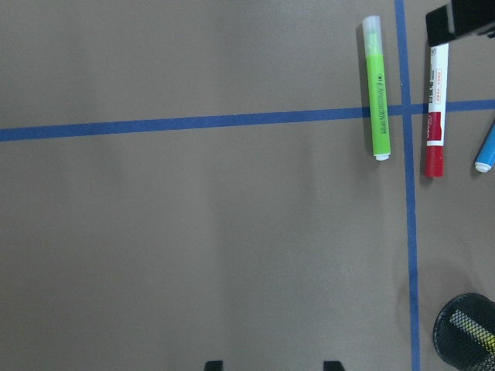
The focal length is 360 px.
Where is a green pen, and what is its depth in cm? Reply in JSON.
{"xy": [372, 30], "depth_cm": 33.6}
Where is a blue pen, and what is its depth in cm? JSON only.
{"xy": [485, 160], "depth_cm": 36.3}
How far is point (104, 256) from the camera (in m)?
0.311
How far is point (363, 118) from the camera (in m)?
0.347
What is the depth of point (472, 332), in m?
0.348
